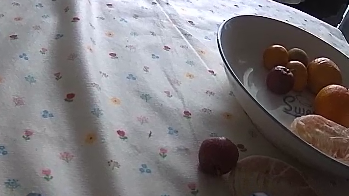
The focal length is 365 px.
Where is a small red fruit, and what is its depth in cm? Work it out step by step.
Pixel: (218, 156)
Opposite edges: (218, 137), (218, 176)
Apparent span = 176 − 137 = 39 px
Real span ≈ 2.5 cm
Depth = focal length × real span / apparent span = 365 × 2.5 / 39 = 23.4 cm
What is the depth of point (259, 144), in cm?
26.9
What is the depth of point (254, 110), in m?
0.25
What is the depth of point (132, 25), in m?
0.35
